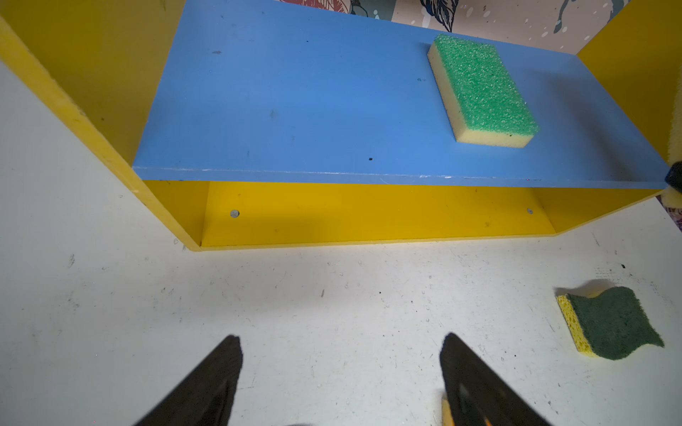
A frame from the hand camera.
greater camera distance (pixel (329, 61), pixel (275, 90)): pixel (329, 61)
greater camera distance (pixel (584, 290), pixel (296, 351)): pixel (584, 290)
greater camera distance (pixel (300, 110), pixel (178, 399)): pixel (300, 110)
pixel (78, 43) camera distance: 0.10 m
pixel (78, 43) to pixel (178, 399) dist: 0.14 m
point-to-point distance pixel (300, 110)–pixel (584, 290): 0.44 m
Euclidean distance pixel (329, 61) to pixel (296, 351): 0.26 m
